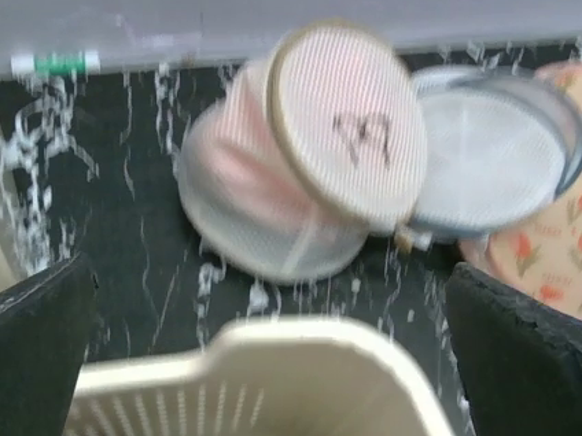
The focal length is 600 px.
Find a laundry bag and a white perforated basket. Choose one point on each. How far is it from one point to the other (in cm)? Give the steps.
Laundry bag: pixel (304, 151), depth ≈ 38.6 cm
White perforated basket: pixel (304, 398), depth ≈ 30.7 cm
Difference across the image ≈ 13.4 cm
Depth difference = 38.6 − 30.7 = 7.9 cm
Distance = √(difference across the image² + depth difference²) = √(13.4² + 7.9²) = 15.6 cm
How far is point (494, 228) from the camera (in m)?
0.457
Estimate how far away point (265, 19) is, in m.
0.594
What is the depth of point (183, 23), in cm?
57.8
